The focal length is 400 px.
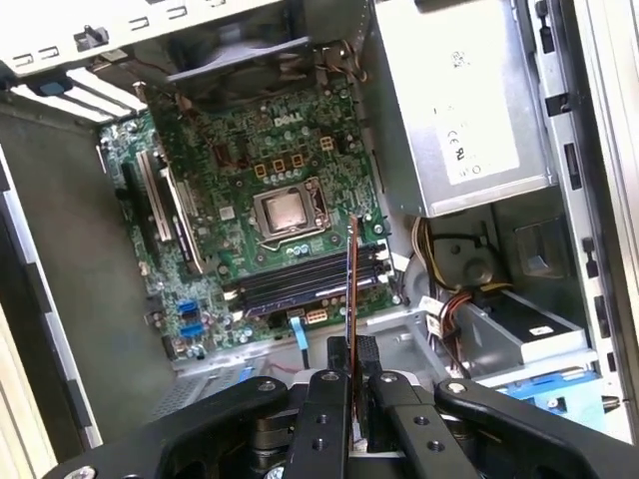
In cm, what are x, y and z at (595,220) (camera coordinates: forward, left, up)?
(22.7, -16.0, 1.4)

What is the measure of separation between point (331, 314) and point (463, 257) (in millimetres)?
144

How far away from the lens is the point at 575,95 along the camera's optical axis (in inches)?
8.59

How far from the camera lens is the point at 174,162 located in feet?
1.054

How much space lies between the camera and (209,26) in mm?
223

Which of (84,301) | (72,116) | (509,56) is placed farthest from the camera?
(72,116)

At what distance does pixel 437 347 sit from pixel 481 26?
28.7cm

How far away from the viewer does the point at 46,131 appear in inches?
12.36

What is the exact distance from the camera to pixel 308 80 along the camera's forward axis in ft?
1.004

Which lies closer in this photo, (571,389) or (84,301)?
(571,389)

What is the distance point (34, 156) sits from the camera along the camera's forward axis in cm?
29.3

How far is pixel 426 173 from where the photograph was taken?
0.777 feet

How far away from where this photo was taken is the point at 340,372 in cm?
12.5

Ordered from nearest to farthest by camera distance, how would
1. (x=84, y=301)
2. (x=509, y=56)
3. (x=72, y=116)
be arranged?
(x=509, y=56) < (x=84, y=301) < (x=72, y=116)

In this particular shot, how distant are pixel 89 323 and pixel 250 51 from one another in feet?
0.768

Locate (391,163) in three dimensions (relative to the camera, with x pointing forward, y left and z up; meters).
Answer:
(0.309, -0.056, 0.063)

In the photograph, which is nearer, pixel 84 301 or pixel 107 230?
pixel 84 301

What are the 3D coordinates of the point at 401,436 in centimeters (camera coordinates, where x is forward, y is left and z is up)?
(8.5, -1.8, -4.2)

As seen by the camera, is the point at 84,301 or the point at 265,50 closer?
the point at 265,50

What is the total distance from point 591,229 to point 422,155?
108 mm

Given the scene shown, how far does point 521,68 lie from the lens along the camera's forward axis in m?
0.229

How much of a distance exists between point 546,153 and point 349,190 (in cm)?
18.2

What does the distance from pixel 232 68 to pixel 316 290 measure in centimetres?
21.2
